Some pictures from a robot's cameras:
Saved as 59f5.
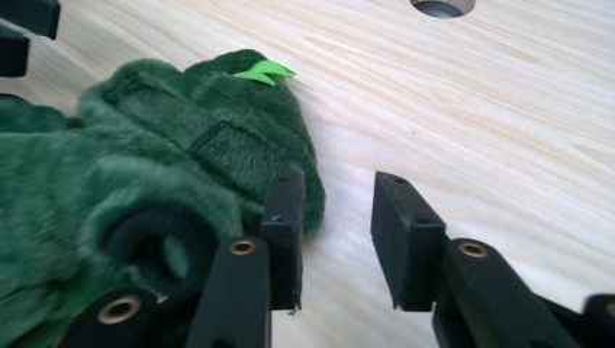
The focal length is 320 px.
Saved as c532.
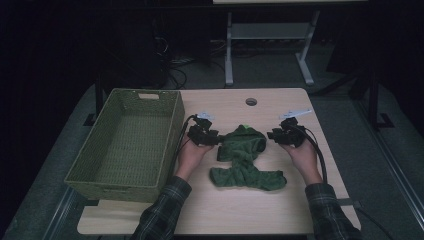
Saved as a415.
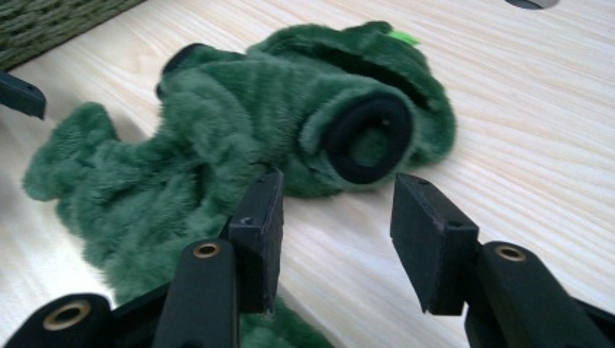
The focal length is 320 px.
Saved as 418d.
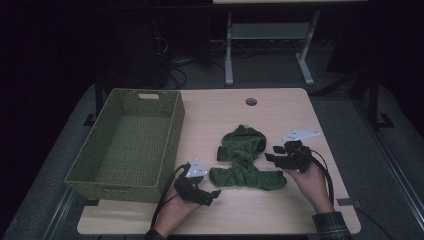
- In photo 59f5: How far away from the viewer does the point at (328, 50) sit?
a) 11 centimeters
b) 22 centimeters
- b) 22 centimeters
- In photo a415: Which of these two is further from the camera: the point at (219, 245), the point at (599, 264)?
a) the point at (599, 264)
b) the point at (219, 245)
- a) the point at (599, 264)
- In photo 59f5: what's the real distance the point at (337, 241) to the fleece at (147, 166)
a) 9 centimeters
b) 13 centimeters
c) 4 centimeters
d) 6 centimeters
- a) 9 centimeters
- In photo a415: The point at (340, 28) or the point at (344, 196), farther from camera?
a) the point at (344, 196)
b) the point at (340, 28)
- b) the point at (340, 28)
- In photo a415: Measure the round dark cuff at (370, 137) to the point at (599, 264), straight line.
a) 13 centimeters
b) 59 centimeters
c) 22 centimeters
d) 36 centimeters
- a) 13 centimeters
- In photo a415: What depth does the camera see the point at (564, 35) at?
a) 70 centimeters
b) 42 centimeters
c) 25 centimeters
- c) 25 centimeters
